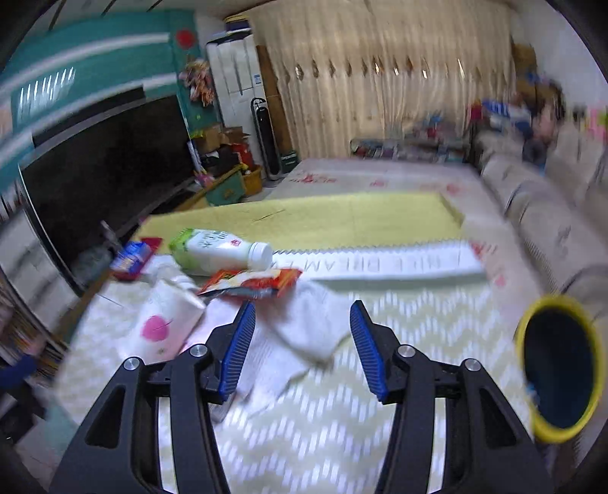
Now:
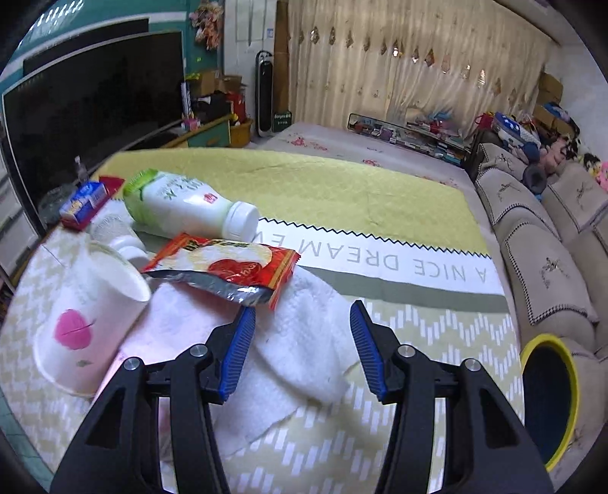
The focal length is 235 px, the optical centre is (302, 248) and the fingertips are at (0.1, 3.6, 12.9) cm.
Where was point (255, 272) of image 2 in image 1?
[269, 282]
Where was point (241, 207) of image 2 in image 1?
[258, 245]
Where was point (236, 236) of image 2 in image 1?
[258, 266]
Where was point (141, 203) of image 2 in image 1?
[186, 253]
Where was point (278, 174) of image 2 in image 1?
[283, 217]
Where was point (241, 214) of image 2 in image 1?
[259, 250]
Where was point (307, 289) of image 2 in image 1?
[307, 290]
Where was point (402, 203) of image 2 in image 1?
[383, 217]
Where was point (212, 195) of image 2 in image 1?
[237, 240]
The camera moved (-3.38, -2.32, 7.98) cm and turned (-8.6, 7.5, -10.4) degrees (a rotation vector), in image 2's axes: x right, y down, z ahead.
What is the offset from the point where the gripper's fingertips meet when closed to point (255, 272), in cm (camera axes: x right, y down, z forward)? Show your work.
In image 1: (269, 282)
Lens distortion: small
Corrected for the turn = (269, 282) rotated by (8.6, -7.5, 10.4) degrees = (235, 238)
Disparity in y = 238 − 272 = -34 px
Pixels from centre = 238 − 248 = -10 px
Depth = (focal length × move down − pixels from centre × move ahead) ÷ disparity = (235 × (-2.32) − (-10) × 7.98) ÷ (-34) = (-545.2 − (-79.8)) ÷ (-34) = -465.4 ÷ (-34) = 13.7 cm
Right of the camera = (x − centre x) × depth ÷ focal length = (255 − 302) × 13.7 ÷ 235 = -2.7 cm
Down from the camera = (y − centre y) × depth ÷ focal length = (272 − 248) × 13.7 ÷ 235 = 1.4 cm
Offset = (right, down, depth) − fingertips = (-2.7, 1.4, 13.7) − (0.1, 3.6, 12.9) = (-2.8, -2.2, 0.8) cm
Between the fingers? no
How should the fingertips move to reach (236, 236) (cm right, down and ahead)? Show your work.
In image 1: (258, 266)
Lens distortion: small
Corrected for the turn = (258, 266) rotated by (8.6, -7.5, 10.4) degrees = (226, 219)
Disparity in y = 219 − 236 = -17 px
Pixels from centre = 219 − 248 = -29 px
Depth = (focal length × move down − pixels from centre × move ahead) ÷ disparity = (235 × (-2.32) − (-29) × 7.98) ÷ (-17) = (-545.2 − (-231.42)) ÷ (-17) = -313.78 ÷ (-17) = 18.5 cm
Right of the camera ≈ -5.4 cm
Down from the camera ≈ -0.9 cm
Offset = (right, down, depth) − fingertips = (-5.4, -0.9, 18.5) − (0.1, 3.6, 12.9) = (-5.5, -4.5, 5.6) cm
Between the fingers? no
